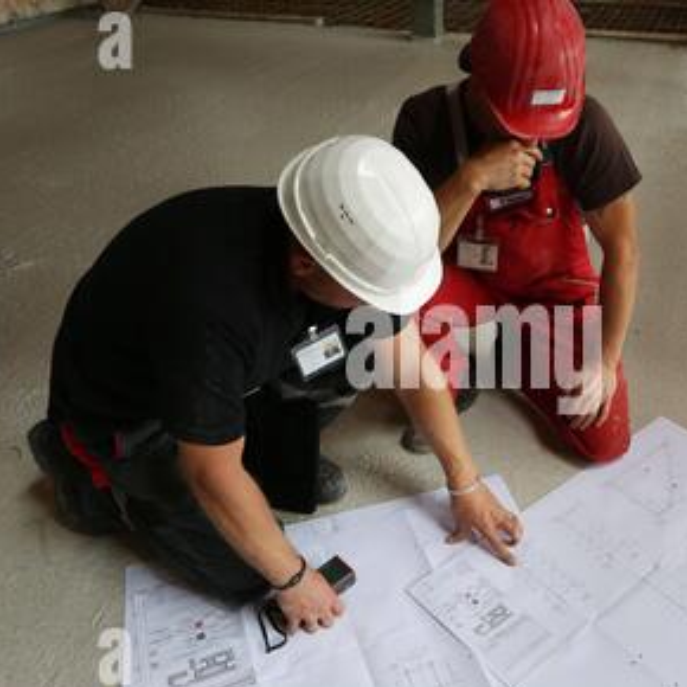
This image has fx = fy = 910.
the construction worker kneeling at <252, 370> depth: 1.38 m
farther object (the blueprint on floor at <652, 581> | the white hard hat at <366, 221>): the blueprint on floor
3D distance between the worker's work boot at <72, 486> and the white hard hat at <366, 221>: 0.82 m
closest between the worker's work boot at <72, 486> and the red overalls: the worker's work boot
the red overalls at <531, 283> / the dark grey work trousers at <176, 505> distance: 0.91 m
